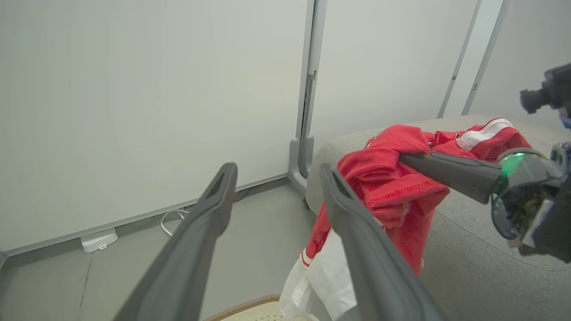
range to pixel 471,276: 12.5 inches.
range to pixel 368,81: 38.1 inches.
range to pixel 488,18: 42.6 inches.
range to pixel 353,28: 31.8 inches.
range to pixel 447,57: 46.8 inches.
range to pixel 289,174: 37.5 inches.
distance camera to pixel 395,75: 40.9 inches.
